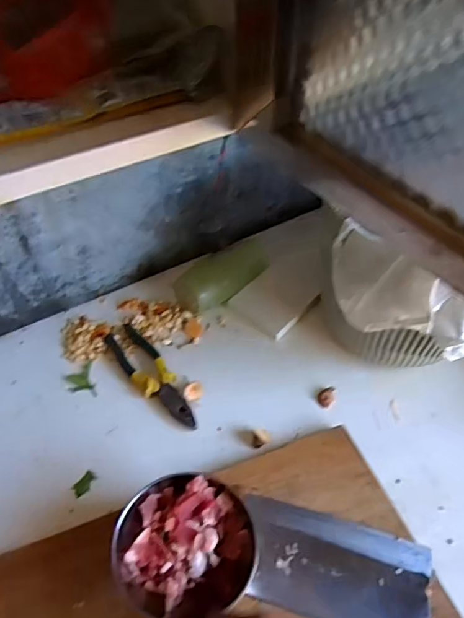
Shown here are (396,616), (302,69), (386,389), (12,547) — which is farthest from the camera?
(386,389)

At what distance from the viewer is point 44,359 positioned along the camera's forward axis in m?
0.72

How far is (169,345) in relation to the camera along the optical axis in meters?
0.74

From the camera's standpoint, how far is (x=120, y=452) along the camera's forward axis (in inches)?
24.92

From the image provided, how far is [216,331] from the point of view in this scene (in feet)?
2.47

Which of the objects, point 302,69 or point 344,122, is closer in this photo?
point 302,69

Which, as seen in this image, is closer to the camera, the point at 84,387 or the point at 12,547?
the point at 12,547

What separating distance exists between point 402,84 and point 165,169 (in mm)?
344

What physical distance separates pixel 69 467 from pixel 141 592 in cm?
19.2

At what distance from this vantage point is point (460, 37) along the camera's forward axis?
1.174 feet

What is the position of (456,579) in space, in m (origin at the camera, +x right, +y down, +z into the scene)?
(0.246, 0.297, 0.541)

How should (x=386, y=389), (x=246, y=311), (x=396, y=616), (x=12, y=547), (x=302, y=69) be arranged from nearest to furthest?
1. (x=302, y=69)
2. (x=396, y=616)
3. (x=12, y=547)
4. (x=386, y=389)
5. (x=246, y=311)

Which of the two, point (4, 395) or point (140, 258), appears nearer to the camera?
point (4, 395)

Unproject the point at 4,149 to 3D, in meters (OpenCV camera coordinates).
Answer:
(-0.142, -0.100, 0.309)

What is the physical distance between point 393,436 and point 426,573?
0.18m

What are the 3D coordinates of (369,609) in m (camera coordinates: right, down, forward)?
(0.138, 0.301, 0.495)

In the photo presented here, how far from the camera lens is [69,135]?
1.058 feet

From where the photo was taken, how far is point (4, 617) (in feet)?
1.62

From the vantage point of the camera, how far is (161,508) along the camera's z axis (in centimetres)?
51.1

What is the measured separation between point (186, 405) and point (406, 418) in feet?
0.97

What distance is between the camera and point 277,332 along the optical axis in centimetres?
75.2

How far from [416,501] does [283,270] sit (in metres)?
0.38

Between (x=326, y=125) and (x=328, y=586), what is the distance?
20.77 inches
